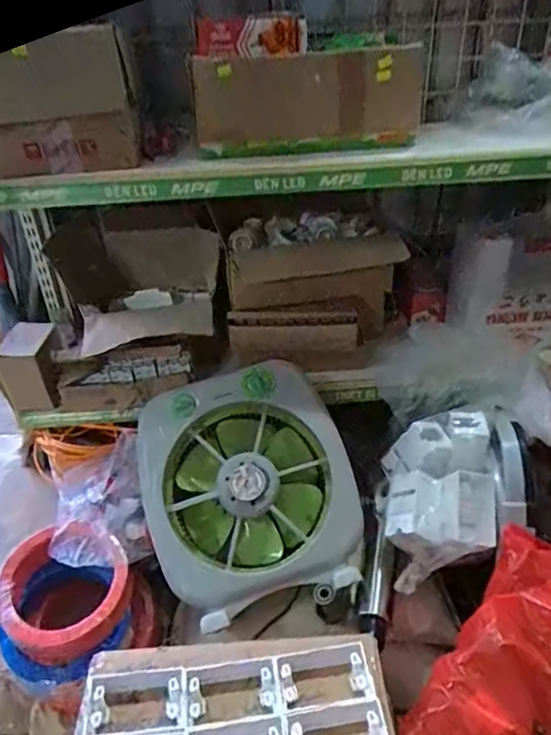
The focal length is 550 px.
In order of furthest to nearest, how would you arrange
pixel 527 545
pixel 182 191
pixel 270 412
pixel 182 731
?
pixel 270 412, pixel 182 191, pixel 527 545, pixel 182 731

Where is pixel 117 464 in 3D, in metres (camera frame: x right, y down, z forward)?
(-0.300, 0.184, 1.035)

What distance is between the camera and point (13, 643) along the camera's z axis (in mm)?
852

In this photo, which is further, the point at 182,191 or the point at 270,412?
the point at 270,412

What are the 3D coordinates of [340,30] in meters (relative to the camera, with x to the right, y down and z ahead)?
(0.133, -0.689, 1.116)

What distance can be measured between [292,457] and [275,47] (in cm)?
76.8

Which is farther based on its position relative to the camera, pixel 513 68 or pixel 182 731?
pixel 513 68

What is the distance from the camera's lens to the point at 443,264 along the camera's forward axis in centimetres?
124.8

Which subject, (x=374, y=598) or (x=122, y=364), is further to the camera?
(x=122, y=364)

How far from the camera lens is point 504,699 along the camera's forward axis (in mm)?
745

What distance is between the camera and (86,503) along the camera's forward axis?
97.1cm

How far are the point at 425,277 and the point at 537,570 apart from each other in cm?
69.5

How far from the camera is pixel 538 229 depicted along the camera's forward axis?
1.065m

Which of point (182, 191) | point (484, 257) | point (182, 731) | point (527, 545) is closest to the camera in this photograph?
point (182, 731)

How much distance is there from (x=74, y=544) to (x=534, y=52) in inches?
53.08

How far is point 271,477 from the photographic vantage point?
940mm

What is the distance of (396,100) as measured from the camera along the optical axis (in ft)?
3.156

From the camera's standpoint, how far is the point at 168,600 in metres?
1.063

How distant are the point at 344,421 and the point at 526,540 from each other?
0.414 metres

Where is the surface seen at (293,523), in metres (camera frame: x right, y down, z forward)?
(0.034, 0.289, 1.008)

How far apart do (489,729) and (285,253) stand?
82.8 centimetres

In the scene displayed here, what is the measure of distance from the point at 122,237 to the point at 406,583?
0.961 meters

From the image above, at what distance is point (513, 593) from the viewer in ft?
2.648
